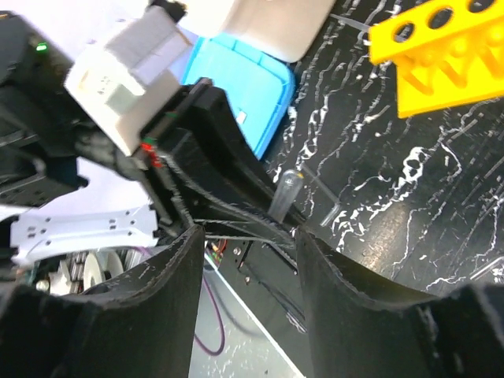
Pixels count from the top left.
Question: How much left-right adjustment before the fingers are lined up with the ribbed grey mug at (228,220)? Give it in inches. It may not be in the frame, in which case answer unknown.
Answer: unknown

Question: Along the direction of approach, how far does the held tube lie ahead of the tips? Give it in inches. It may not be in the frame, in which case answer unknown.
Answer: 1.6

